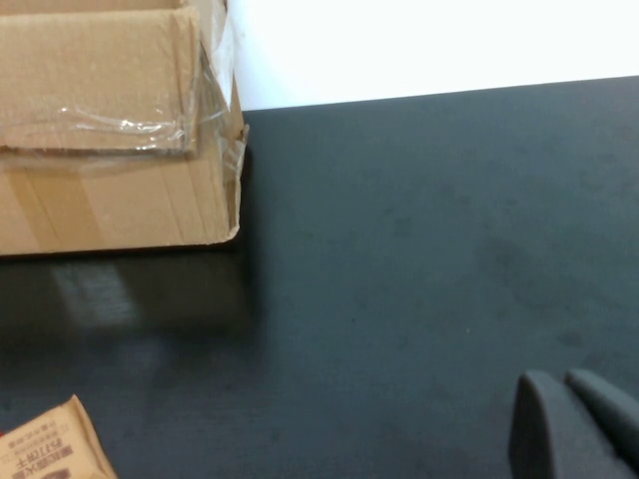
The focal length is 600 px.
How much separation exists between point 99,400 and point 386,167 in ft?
1.122

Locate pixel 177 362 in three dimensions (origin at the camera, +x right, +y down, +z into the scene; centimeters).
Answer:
(-9.7, 7.6, 42.1)

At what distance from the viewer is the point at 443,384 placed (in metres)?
0.396

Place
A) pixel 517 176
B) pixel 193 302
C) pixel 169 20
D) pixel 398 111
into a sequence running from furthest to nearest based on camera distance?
pixel 398 111 → pixel 517 176 → pixel 193 302 → pixel 169 20

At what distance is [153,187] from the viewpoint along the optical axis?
476mm

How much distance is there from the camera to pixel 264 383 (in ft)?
1.321

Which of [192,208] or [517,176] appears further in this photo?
[517,176]

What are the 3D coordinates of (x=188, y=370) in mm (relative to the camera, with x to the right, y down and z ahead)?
(-88, 81, 415)

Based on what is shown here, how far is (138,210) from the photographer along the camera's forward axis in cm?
49.1

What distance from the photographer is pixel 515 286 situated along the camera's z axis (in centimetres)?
46.2

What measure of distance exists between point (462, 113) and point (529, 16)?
0.144 metres

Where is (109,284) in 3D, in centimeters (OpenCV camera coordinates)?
(-16.6, 2.6, 48.5)

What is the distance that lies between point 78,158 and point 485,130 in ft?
1.338

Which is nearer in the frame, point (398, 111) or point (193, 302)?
point (193, 302)

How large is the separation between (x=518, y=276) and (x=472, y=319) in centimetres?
6.2

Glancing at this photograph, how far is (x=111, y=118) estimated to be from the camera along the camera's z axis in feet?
1.377

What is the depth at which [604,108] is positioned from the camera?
66.9cm

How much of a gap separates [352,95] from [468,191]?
24.5 centimetres

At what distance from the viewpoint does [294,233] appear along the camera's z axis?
52.5cm

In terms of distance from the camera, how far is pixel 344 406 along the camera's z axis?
1.266ft

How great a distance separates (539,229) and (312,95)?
34.2 cm

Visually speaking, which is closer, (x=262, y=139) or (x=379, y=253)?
(x=379, y=253)

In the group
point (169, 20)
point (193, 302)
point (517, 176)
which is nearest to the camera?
point (169, 20)
